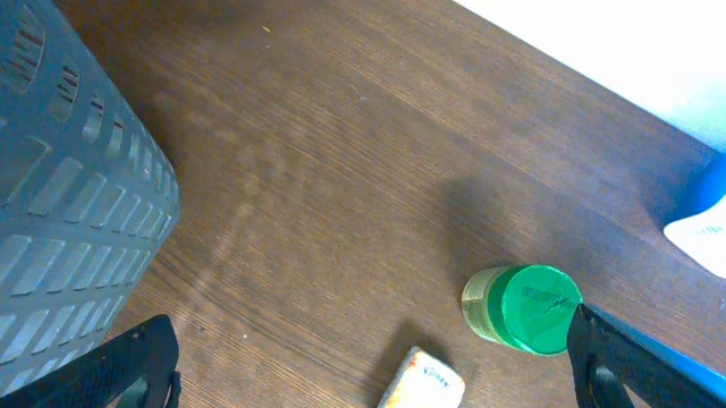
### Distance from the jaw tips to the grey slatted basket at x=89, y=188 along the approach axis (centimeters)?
Approximately 9.3 cm

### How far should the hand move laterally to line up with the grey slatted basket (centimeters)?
Left: 13.4 cm

